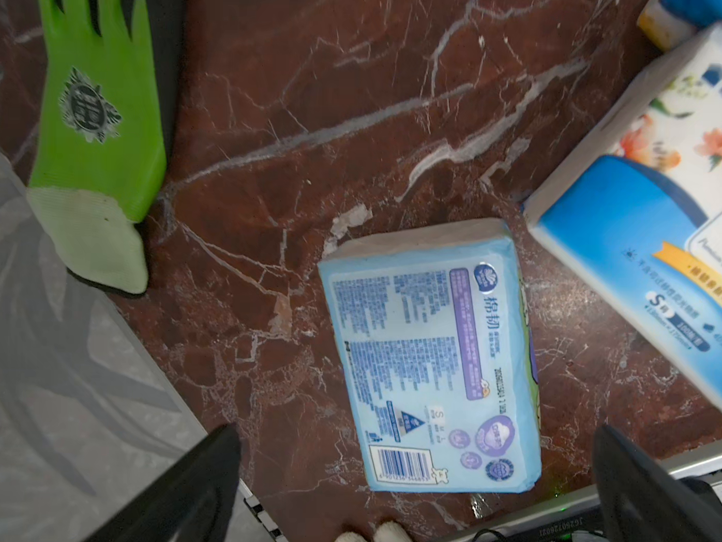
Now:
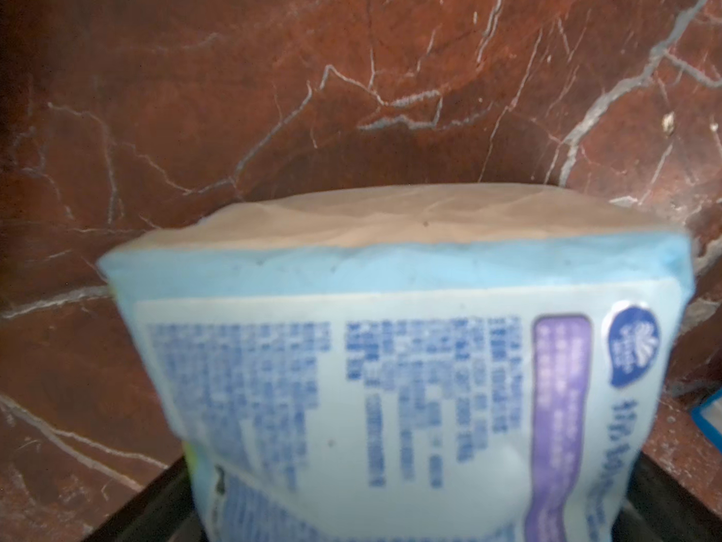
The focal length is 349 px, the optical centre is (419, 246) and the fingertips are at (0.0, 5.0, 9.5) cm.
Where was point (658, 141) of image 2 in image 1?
[478, 51]
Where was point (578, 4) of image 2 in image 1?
out of view
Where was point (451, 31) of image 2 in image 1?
[371, 12]
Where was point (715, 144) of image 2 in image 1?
[508, 48]
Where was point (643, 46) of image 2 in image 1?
[461, 4]
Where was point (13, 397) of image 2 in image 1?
[188, 225]
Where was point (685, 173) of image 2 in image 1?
[495, 66]
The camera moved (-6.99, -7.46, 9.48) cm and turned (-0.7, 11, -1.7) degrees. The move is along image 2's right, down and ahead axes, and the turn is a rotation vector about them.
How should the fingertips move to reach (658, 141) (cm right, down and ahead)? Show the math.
In image 1: (478, 51)
Lens distortion: small
With the camera's turn undone = (478, 51) rotated by (0.7, -11, 1.7) degrees = (416, 49)
Shift in x = 416 - 658 = -242 px
Pixels from centre = 416 - 419 = -3 px
Depth = (focal length * move right - pixels from centre * move ahead) / shift = (349 * (-6.99) - (-3) * 9.48) / (-242) = (-2439.51 - (-28.44)) / (-242) = -2411.07 / (-242) = 10.0 cm
Right of the camera: about 6.8 cm
Down from the camera: about -2.8 cm
From the fingertips = (right, down, depth) - fingertips = (6.8, -2.8, 10.0) - (0.0, 5.0, 9.5) = (6.8, -7.8, 0.5) cm
Would the fingertips close on that exact spot? no
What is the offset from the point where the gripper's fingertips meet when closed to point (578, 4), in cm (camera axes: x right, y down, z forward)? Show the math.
In image 1: out of view, so can't triangulate
Estimated depth: about 9.1 cm
Right of the camera: about 4.2 cm
Down from the camera: about -6.0 cm
From the fingertips = (right, down, depth) - fingertips = (4.2, -6.0, 9.1) - (0.0, 5.0, 9.5) = (4.2, -11.0, -0.4) cm
Would the fingertips close on that exact spot? no
